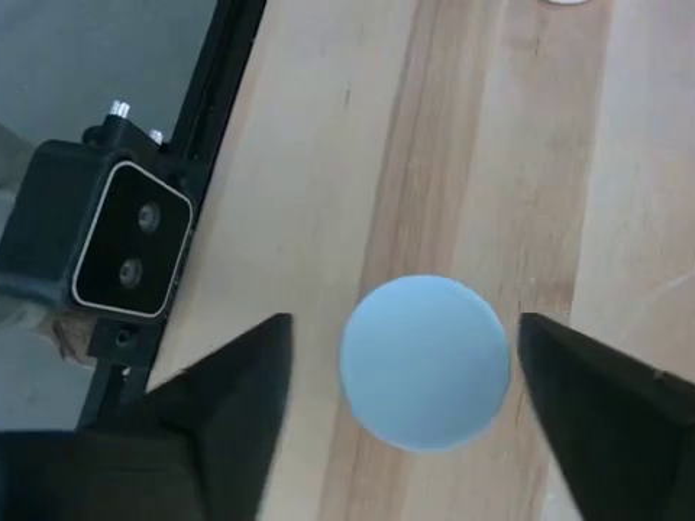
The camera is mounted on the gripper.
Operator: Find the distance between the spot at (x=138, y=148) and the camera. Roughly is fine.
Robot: 0.15 m
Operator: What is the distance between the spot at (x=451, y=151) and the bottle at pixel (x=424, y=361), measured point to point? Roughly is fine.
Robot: 0.11 m
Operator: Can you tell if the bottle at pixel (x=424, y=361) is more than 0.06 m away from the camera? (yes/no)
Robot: yes
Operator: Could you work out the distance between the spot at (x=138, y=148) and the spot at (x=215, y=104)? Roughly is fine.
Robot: 0.05 m
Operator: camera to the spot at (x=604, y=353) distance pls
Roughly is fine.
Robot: 0.08 m
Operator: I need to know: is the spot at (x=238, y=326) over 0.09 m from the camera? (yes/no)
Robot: yes
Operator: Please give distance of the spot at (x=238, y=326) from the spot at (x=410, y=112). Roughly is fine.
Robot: 0.11 m
